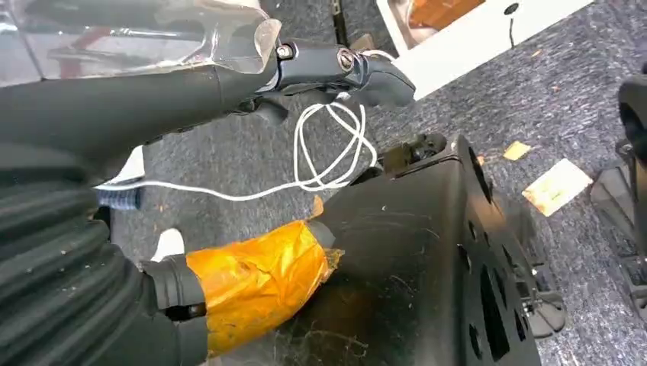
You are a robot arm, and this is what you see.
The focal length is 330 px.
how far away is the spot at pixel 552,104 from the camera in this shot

Around 48.6 cm.

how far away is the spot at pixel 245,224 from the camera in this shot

Around 84.6 cm.

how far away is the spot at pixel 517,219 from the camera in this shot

Around 49.9 cm.

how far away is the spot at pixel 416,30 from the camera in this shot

Around 62.7 cm.

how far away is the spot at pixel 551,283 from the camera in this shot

Around 46.9 cm.

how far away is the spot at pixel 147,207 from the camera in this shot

Around 120.1 cm.

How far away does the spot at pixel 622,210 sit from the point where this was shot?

Somewhere near 42.8 cm.

